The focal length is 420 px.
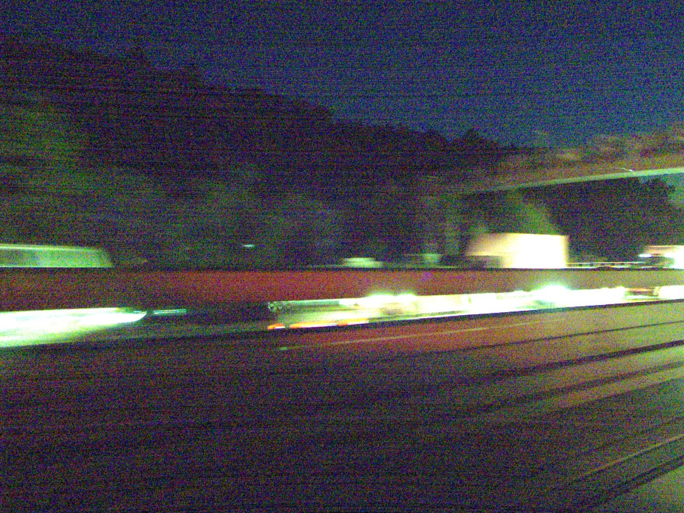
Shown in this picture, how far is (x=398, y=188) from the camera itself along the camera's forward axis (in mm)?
38194

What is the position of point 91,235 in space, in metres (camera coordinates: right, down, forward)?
(-14.99, -1.20, 25.81)

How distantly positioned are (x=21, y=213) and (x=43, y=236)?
154 cm

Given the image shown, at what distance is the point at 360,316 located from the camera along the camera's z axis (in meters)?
2.49

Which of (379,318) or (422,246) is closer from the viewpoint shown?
(379,318)

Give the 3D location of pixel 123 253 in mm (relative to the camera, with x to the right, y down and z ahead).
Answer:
(-12499, -141, 24533)

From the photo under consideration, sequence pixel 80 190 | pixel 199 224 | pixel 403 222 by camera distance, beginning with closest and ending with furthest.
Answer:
pixel 80 190 → pixel 199 224 → pixel 403 222

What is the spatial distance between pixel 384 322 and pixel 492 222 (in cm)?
4423

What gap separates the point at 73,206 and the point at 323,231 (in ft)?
62.1

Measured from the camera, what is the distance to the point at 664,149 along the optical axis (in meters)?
19.9

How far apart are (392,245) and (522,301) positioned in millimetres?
38159

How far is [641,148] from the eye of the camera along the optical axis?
19.7 metres

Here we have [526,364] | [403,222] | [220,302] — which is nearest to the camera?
[220,302]

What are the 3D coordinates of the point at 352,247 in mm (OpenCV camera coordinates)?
(993, -751, 36948)

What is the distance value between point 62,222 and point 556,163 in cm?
2761

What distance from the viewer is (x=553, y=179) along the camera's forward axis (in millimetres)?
24255

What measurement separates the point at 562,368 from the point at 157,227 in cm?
2464

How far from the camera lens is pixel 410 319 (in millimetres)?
2551

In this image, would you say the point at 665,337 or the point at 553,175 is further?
the point at 553,175

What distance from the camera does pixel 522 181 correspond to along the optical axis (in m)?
26.3

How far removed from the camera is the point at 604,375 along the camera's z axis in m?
3.55

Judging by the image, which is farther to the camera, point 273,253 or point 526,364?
point 273,253

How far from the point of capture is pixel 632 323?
3.58m
